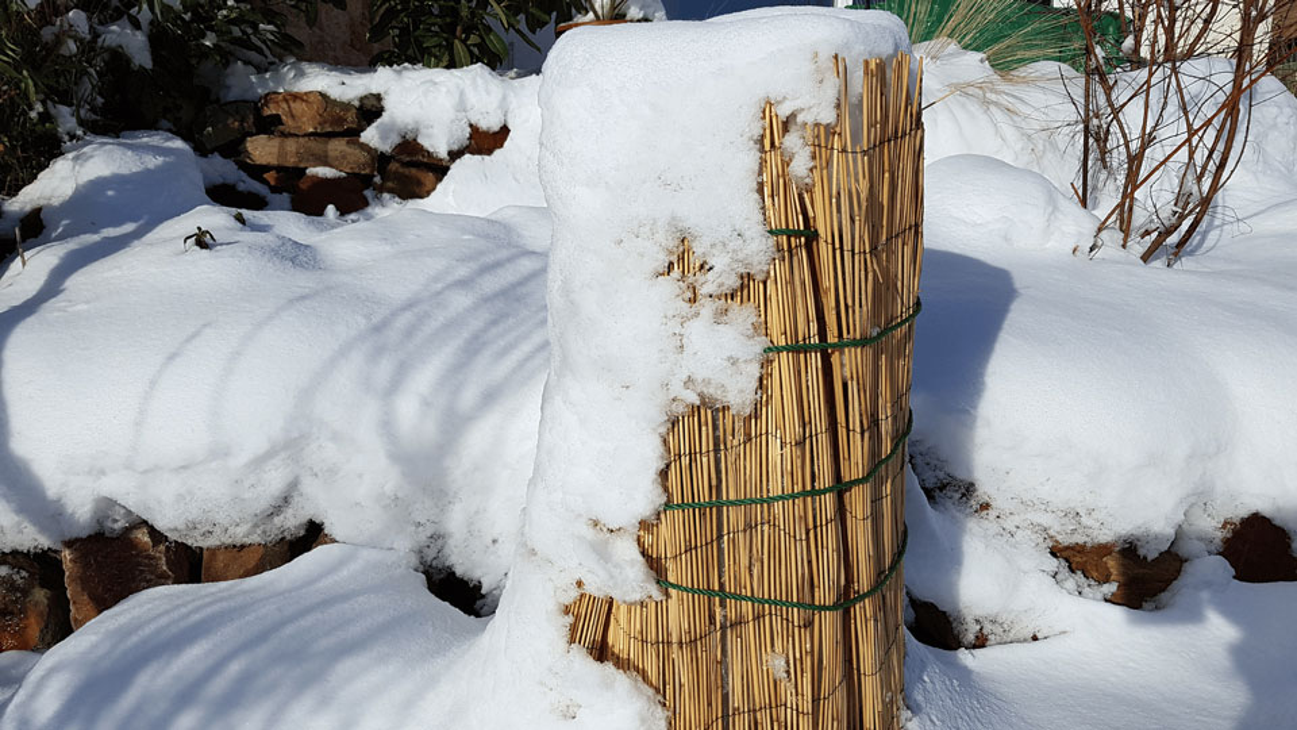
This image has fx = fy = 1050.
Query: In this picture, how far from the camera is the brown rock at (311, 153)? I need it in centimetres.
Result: 287
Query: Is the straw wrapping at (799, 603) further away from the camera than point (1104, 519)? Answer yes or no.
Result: No.
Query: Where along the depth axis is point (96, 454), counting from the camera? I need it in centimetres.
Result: 157
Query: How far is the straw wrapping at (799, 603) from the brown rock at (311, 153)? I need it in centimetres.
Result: 223
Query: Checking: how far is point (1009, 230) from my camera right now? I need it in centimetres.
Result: 212
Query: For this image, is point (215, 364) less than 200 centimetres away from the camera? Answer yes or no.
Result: Yes.
